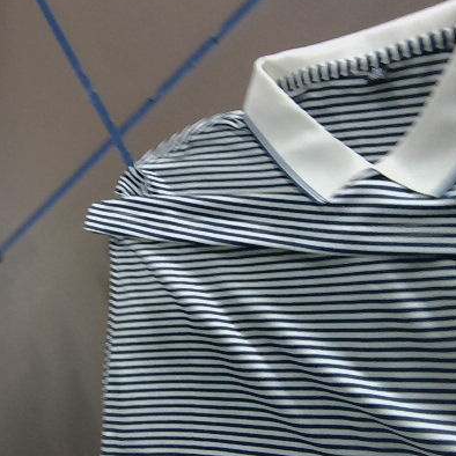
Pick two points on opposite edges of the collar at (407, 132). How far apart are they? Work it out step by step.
Physical span: about 12.6 cm
Endpoints: (375, 26), (427, 194)
Span in pixels = sqrt((427 - 375)^2 + (194 - 26)^2) = 176 px
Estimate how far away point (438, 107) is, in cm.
35.0
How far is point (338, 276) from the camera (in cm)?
37.5
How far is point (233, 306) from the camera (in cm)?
41.3
